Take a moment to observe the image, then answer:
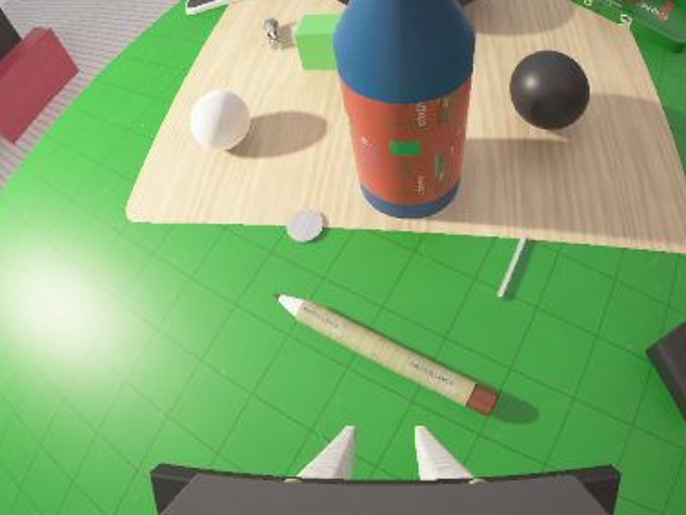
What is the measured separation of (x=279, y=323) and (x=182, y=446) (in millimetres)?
84

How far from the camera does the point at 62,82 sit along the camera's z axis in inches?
69.81

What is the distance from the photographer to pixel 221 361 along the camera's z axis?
0.227 m

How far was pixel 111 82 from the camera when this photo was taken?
0.364m

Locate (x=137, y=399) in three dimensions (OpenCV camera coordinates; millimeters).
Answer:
(-116, 76, 224)

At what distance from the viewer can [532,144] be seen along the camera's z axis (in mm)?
259

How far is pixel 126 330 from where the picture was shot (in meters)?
0.244

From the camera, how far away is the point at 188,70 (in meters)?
0.347

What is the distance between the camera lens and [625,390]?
0.185 m

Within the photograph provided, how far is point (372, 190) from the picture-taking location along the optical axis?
9.32 inches

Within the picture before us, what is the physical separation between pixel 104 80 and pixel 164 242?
22.2 cm

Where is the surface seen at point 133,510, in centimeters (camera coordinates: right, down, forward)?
(-11.5, 13.1, 19.6)
